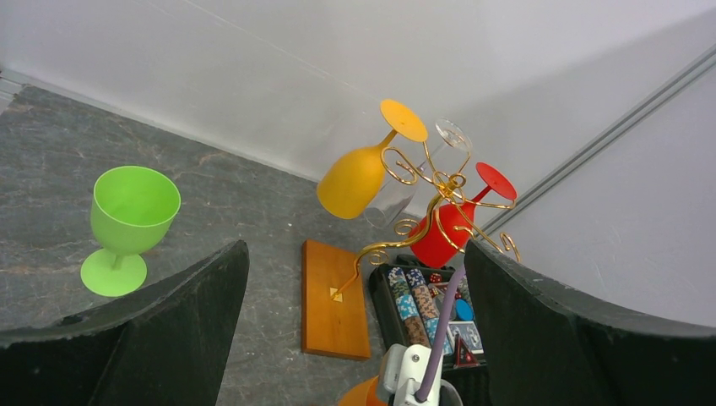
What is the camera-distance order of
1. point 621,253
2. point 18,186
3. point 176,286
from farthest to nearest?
1. point 621,253
2. point 18,186
3. point 176,286

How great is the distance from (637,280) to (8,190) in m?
1.132

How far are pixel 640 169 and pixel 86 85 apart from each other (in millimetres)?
1170

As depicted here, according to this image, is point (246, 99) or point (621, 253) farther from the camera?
point (621, 253)

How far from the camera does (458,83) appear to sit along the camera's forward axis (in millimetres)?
762

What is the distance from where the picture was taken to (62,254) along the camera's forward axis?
46.4 centimetres

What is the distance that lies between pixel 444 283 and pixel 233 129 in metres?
0.558

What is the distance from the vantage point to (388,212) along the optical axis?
0.950 metres

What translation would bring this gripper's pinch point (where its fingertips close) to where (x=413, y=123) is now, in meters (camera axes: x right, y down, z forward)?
(0.067, -0.125, 0.330)

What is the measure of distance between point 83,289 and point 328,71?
52.0 cm

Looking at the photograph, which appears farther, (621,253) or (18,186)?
(621,253)

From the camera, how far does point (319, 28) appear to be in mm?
637

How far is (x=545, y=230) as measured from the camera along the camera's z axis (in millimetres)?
1003

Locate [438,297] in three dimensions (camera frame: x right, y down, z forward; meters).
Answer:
(0.154, 0.191, 0.751)

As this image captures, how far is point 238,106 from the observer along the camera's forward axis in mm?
719

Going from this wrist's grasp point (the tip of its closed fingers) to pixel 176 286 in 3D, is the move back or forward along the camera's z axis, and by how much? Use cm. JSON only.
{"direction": "back", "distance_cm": 5.3}

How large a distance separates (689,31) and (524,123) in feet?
1.176

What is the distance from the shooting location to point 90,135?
1.949 feet

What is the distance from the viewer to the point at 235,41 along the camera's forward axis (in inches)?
24.76

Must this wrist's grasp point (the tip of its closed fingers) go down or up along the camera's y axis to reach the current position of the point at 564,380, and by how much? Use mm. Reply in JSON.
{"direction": "down", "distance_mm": 19}

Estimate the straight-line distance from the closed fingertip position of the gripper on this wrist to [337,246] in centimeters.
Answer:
61.7

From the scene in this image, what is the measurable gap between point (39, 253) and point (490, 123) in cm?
84.6

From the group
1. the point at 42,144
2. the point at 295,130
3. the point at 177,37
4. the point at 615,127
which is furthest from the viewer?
the point at 615,127

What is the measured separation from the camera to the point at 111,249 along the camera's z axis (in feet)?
1.330

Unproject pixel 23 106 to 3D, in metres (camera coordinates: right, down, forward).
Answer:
(-0.527, -0.152, 0.560)

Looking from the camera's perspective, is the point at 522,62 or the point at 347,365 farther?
the point at 522,62

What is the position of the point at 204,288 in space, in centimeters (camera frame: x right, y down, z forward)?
(-4.6, 2.4, 10.4)
